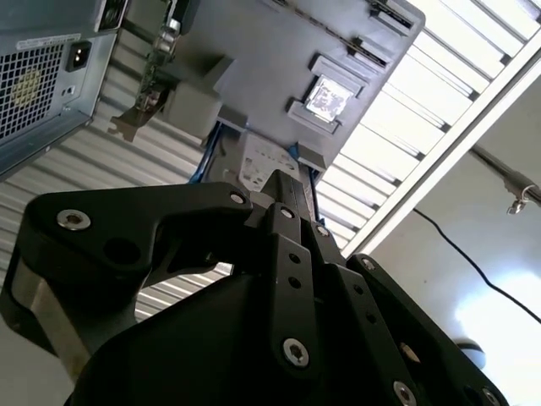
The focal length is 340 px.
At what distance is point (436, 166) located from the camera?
0.386m

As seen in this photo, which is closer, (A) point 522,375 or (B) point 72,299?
(B) point 72,299

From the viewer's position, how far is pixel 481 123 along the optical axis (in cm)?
35.7

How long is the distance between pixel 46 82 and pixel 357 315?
11.77 inches

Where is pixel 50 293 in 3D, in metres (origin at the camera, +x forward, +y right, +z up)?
(0.067, -0.044, -0.018)

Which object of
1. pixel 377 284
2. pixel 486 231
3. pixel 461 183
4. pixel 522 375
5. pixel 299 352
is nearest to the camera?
pixel 299 352

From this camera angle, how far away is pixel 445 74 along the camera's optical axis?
13.05 inches

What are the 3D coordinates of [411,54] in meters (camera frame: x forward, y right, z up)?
(0.322, 0.137, 0.143)

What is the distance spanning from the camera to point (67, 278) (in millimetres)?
66

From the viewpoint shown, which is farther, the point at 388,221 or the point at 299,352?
the point at 388,221

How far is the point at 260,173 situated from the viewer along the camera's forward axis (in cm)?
29.1

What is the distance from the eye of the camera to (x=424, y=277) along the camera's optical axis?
1.587 metres

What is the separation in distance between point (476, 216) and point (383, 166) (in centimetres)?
126.2

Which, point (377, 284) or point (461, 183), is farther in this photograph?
point (461, 183)

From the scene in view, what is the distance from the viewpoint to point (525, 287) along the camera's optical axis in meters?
1.619

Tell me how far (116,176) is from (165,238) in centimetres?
34.7

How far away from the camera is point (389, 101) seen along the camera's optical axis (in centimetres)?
34.6

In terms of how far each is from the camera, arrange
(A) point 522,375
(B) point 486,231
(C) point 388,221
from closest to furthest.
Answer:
(C) point 388,221, (B) point 486,231, (A) point 522,375

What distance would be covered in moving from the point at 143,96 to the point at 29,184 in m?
0.244

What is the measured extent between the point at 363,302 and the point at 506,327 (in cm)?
221.4

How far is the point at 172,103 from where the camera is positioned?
209mm

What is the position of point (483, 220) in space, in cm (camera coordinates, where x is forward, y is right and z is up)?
(140.9, 90.7, -7.7)

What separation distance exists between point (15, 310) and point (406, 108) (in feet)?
1.187
